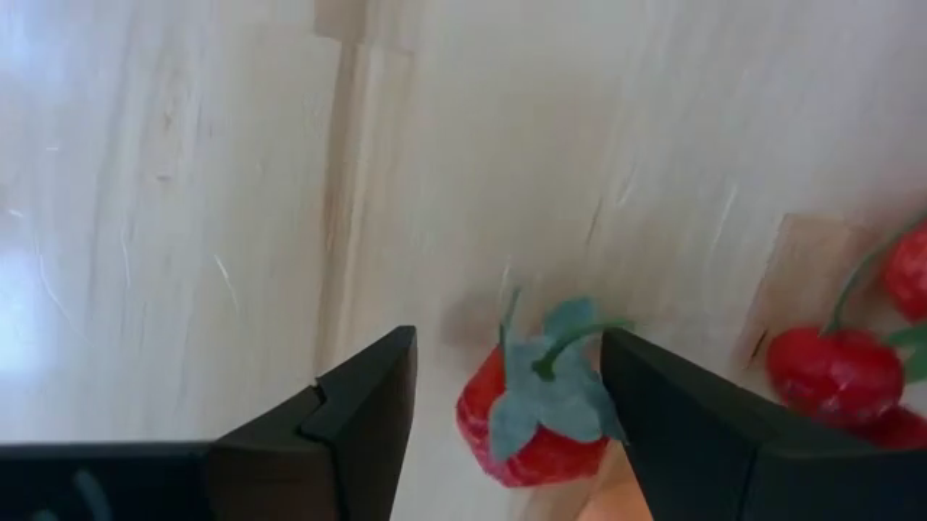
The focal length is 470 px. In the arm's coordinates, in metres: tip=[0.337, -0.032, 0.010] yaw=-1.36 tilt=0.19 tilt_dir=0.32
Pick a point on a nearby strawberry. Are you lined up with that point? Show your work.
Nearby strawberry: pixel (535, 420)
Spot straight below the gripper: (510, 346)
Offset right in the picture ≈ 0.004 m
Offset up in the picture ≈ -0.012 m
Picture right, in the arm's axes = (cos(yaw), sin(yaw)) = (cos(-1.36), sin(-1.36)) = (0.209, -0.978)
Picture up, in the arm's axes = (-sin(yaw), cos(yaw)) = (0.978, 0.209)
Move = offset right * picture right + offset up * picture up = 0.004 * (0.209, -0.978) + (-0.012) * (0.978, 0.209) = (-0.011, -0.006) m
Target = tip + move = (0.337, -0.032) + (-0.011, -0.006) = (0.326, -0.038) m
Distance to move = sqrt((-0.011)^2 + (-0.006)^2) = 0.013 m
Lined up (within 0.02 m)? 0.013 < 0.02, so yes
